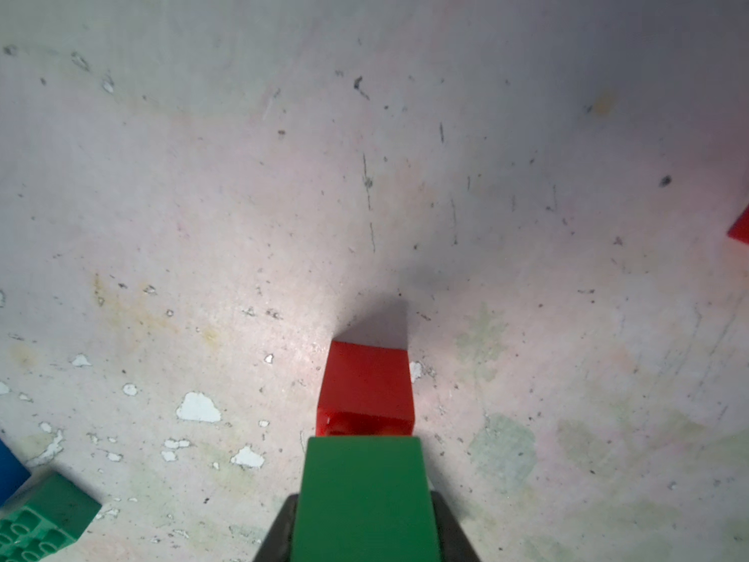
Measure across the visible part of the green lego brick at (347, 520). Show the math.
Actual size ≈ 3.0 cm
Edges: (295, 520), (434, 520)
Apparent size = 434 − 295 = 139 px
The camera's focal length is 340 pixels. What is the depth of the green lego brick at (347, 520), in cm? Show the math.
Distance from the camera = focal length × actual size / apparent size = 340 × 3.0 / 139 = 7.3 cm
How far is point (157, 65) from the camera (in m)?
0.106
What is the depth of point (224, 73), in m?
0.106
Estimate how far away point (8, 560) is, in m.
0.183
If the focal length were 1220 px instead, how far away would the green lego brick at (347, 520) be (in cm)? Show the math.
Distance from the camera = focal length × actual size / apparent size = 1220 × 3.0 / 139 = 26.3 cm
